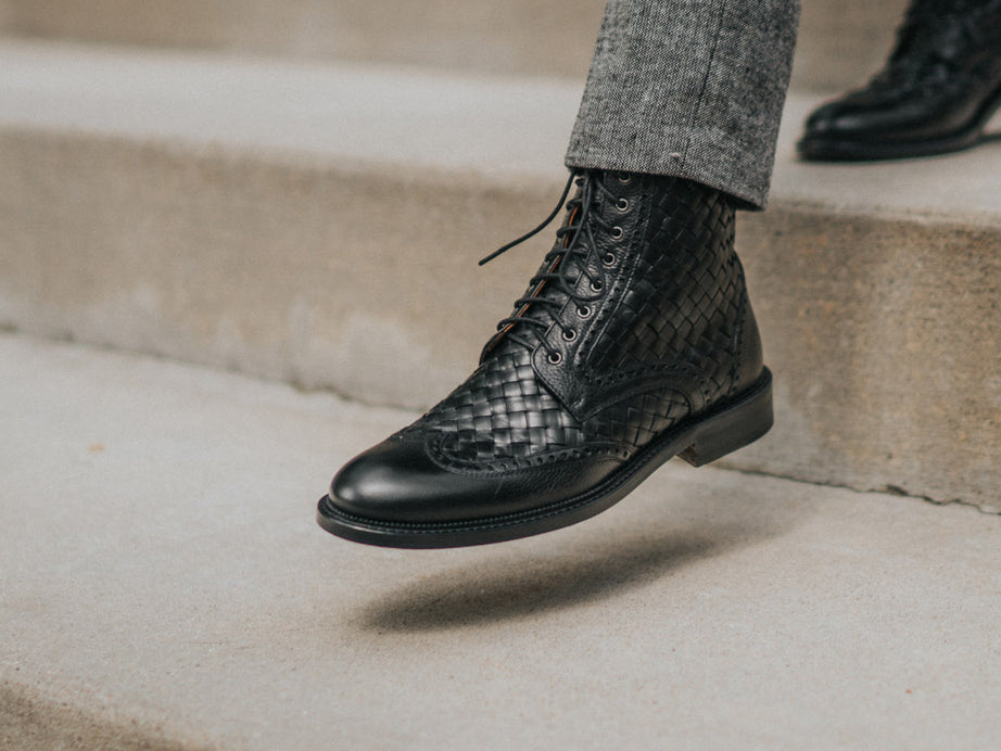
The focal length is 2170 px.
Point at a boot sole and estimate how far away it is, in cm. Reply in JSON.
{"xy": [586, 504], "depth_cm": 127.1}
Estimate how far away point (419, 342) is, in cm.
161.8
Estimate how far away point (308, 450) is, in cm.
154.2
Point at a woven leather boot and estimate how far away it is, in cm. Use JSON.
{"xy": [579, 379], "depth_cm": 127.3}
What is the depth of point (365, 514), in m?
1.234
